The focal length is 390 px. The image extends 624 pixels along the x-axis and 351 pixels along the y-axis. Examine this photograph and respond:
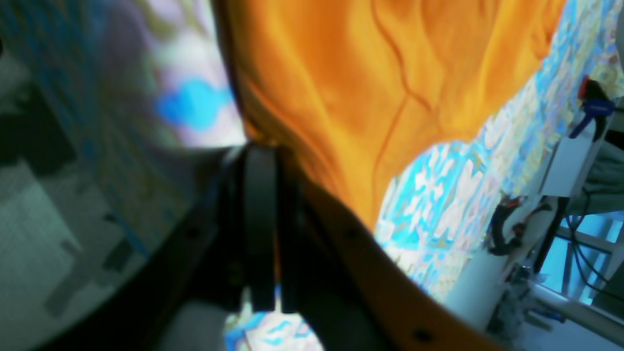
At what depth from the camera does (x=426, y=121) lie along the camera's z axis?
18.3 centimetres

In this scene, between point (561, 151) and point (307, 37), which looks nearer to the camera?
point (307, 37)

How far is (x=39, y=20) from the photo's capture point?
107 mm

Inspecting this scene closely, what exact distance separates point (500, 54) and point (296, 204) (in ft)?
0.667

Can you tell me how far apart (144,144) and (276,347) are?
0.367ft

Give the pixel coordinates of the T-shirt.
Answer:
(396,46)

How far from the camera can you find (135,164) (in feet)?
0.392

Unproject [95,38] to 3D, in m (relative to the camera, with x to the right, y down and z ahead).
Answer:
(-0.053, -0.033, 0.092)

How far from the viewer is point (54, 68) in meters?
0.125

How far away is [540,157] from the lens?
0.631 meters

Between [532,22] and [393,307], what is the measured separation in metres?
0.255

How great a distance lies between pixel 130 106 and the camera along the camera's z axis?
0.098 meters

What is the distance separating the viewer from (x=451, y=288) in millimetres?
450

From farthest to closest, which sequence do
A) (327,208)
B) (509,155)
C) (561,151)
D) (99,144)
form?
(561,151) > (509,155) > (99,144) > (327,208)

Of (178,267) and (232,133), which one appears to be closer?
(178,267)

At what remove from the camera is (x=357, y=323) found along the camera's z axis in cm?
6.8

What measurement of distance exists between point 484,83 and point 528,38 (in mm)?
50

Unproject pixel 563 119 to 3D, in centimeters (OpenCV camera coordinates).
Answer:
(38.4, -8.4, 65.7)
